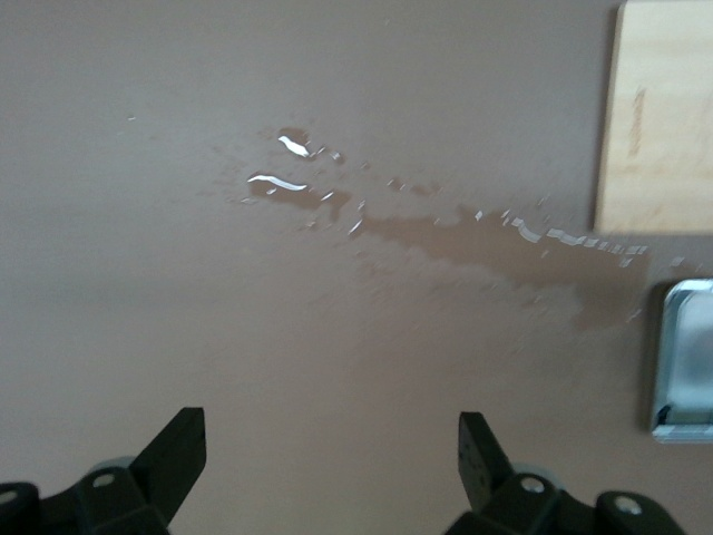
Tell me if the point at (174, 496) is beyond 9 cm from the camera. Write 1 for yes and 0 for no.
1

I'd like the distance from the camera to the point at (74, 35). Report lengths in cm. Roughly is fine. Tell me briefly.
The point at (74, 35) sits 49 cm from the camera.

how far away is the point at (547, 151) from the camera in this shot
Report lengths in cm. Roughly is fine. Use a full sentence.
The camera is separated from the point at (547, 151) by 49 cm.

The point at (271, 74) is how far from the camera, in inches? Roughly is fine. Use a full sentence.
The point at (271, 74) appears at a camera distance of 19 in.

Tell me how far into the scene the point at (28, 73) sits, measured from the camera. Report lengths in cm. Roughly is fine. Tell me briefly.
The point at (28, 73) sits 50 cm from the camera.

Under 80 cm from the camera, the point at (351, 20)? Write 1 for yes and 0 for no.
1

